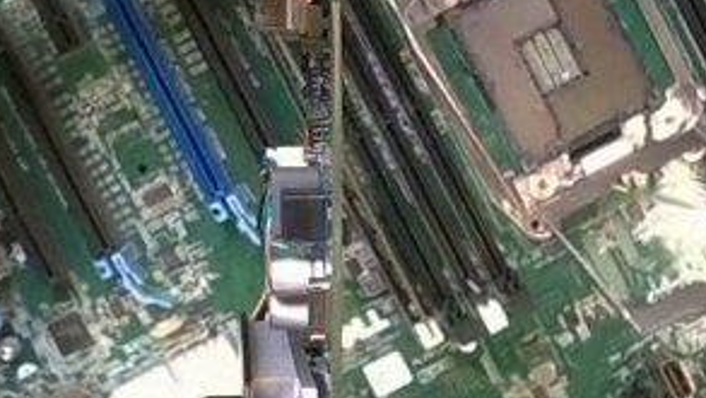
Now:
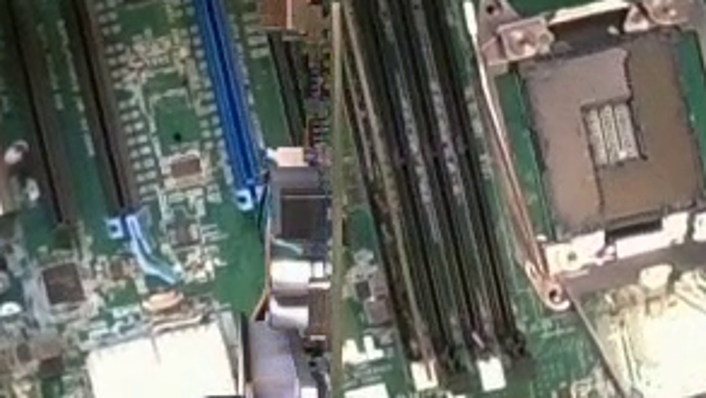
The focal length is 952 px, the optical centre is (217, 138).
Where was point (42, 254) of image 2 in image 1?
[43, 311]
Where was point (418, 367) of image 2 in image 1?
[421, 328]
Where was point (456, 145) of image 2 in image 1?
[406, 108]
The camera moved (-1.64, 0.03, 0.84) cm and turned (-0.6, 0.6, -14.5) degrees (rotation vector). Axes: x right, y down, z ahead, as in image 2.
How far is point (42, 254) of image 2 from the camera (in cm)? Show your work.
In image 1: (43, 311)
Lens distortion: small
Without the rotation = (43, 311) rotated by (0.6, -0.6, 14.5) degrees = (-4, 251)
Shift in x = -4 - 42 = -46 px
Pixels from centre = -4 - 217 = -221 px
Depth = (focal length * move right - pixels from centre * move ahead) / shift = (952 * (-1.64) - (-221) * 0.84) / (-46) = (-1561.28 - (-185.64)) / (-46) = -1375.64 / (-46) = 29.9 cm
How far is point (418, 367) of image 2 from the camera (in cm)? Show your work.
In image 1: (421, 328)
Lens distortion: small
Without the rotation = (421, 328) rotated by (0.6, -0.6, 14.5) degrees = (358, 361)
Shift in x = 358 - 418 = -60 px
Pixels from centre = 358 - 217 = 141 px
Depth = (focal length * move right - pixels from centre * move ahead) / shift = (952 * (-1.64) - 141 * 0.84) / (-60) = (-1561.28 - 118.44) / (-60) = -1679.72 / (-60) = 28.0 cm
